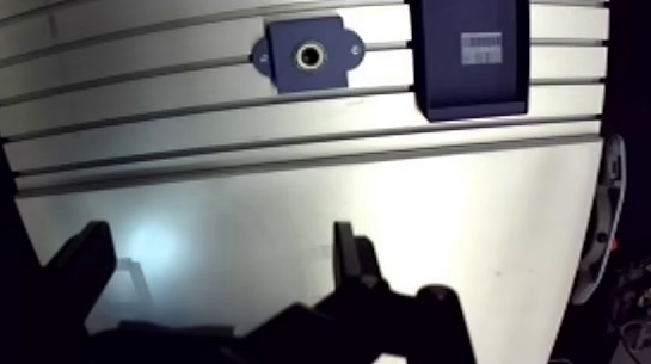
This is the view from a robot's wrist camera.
Query: For the point at (221,228) and the point at (110,85), which is farther from the camera? Reply in plain English.
Result: The point at (221,228) is farther.
Query: Is it the case that the point at (8,155) lies farther from the camera than the point at (97,230)?
Result: Yes.
Query: How far does the point at (308,86) lie from the point of view of this shot, in inches? Reply in plain English.
Result: 18.5 inches or so.
Query: Measure the straight-line distance from the point at (208,119) to the point at (221,228). Give it in inches. Reply in plain English.
Result: Looks like 5.4 inches.
Query: what is distance of the point at (208,119) to the camera
Give it in inches. Reply in plain English.
Result: It's about 19.8 inches away.
